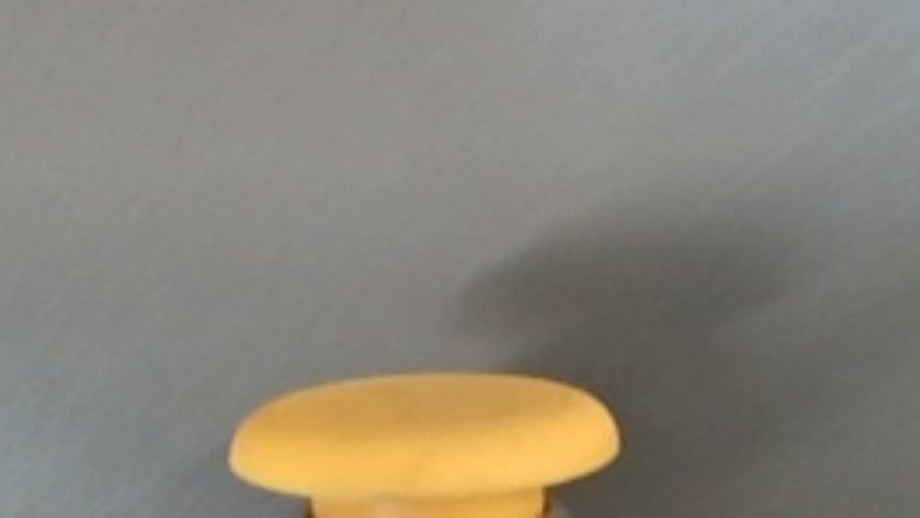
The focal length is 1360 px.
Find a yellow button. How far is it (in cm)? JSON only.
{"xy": [411, 463], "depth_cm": 13.0}
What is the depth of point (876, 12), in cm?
16.9
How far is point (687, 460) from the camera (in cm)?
17.6
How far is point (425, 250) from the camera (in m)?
0.177
